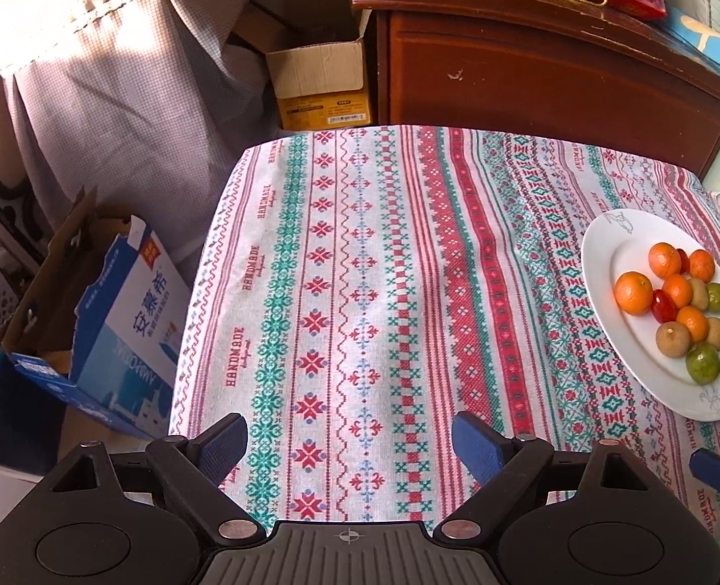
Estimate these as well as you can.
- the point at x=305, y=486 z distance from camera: 7.2 inches
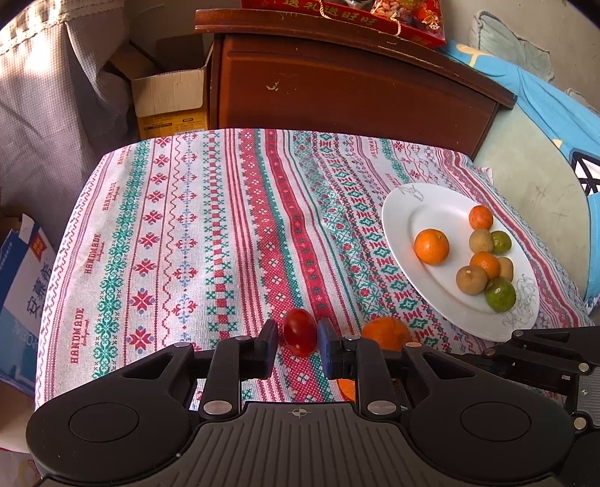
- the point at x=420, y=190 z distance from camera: 11.6 inches
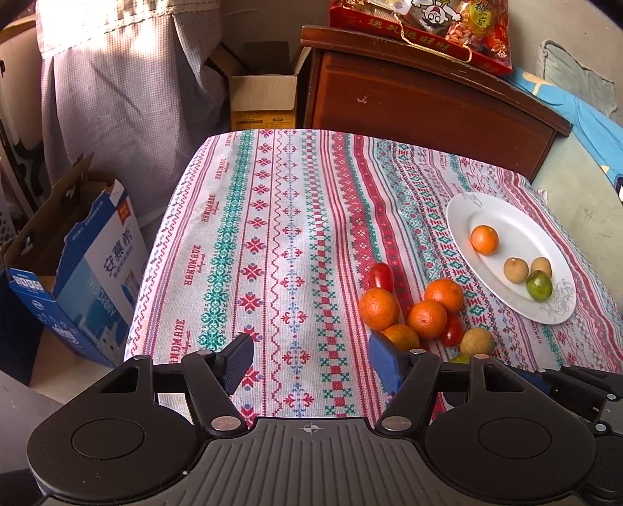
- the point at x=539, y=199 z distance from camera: 15.6 inches
